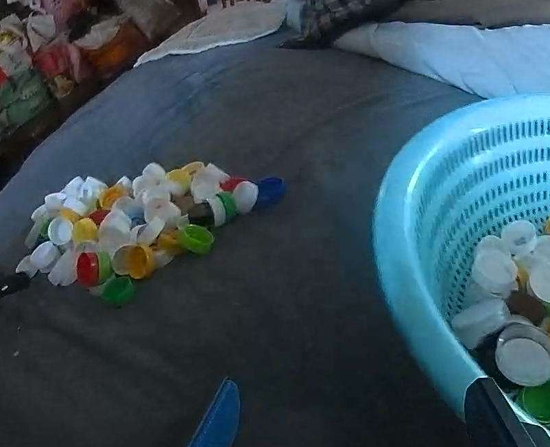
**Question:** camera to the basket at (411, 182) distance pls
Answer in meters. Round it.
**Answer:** It's about 0.24 m away.

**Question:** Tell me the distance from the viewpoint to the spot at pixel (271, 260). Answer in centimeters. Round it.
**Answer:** Depth: 35 cm.

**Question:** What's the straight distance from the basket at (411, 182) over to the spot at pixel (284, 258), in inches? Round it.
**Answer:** About 6 in apart.

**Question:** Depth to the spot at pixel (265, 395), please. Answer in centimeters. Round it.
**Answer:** About 25 cm.

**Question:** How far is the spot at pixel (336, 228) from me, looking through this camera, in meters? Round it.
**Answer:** 0.37 m.

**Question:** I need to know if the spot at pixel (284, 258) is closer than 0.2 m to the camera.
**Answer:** Nope.

